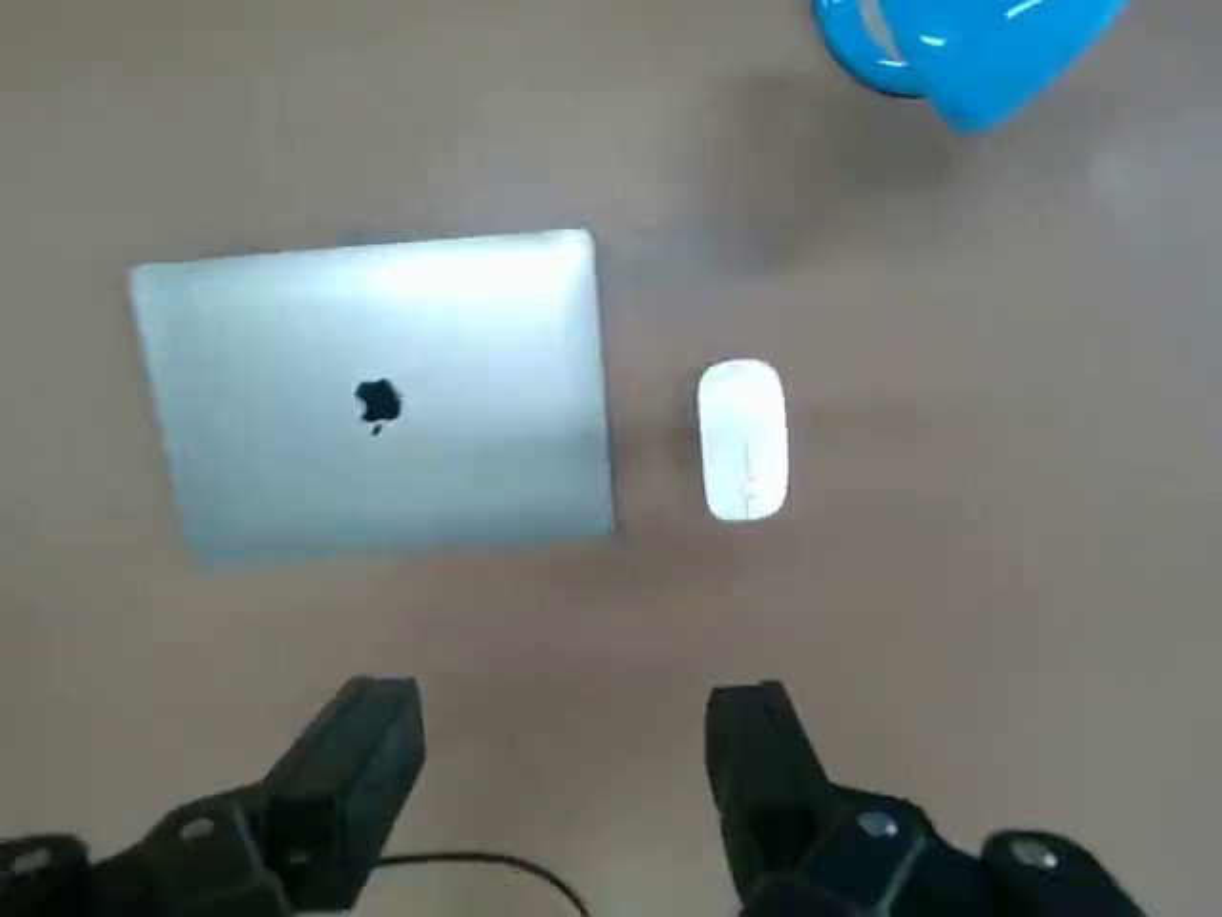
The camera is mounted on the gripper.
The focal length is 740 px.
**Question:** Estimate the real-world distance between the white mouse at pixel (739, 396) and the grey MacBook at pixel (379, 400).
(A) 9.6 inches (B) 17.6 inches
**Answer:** A

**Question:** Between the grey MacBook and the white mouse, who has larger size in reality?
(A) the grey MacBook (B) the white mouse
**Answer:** A

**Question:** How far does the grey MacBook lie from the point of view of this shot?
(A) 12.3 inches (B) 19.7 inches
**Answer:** B

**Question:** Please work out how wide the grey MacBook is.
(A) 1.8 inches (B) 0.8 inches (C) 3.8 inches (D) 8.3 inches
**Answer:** D

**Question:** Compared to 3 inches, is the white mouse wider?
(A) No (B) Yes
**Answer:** A

